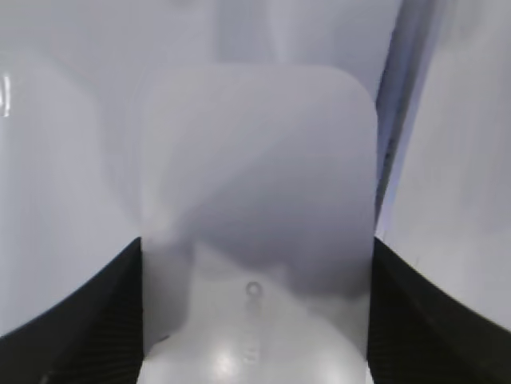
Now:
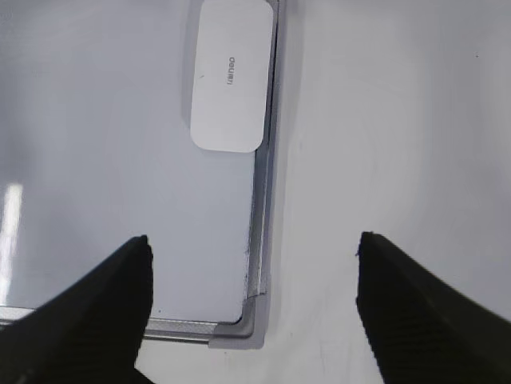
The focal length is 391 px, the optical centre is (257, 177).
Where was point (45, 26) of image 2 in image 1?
out of view
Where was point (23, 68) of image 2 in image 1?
out of view
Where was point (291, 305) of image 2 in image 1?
out of view
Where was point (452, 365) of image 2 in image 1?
on the gripper
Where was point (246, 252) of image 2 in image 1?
out of view
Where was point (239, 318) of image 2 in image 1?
out of view
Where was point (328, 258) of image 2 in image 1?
out of view
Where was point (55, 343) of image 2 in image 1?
on the gripper
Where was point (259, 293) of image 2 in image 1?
out of view
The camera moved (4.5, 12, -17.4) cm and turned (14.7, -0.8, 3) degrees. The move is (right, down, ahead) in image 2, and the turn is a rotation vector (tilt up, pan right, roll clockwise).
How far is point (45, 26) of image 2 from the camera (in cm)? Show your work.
Match in image 1: out of view, so can't triangulate
Estimated depth ~ 36.1 cm
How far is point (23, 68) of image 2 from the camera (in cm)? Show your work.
Match in image 1: out of view, so can't triangulate
Estimated depth ~ 36.1 cm
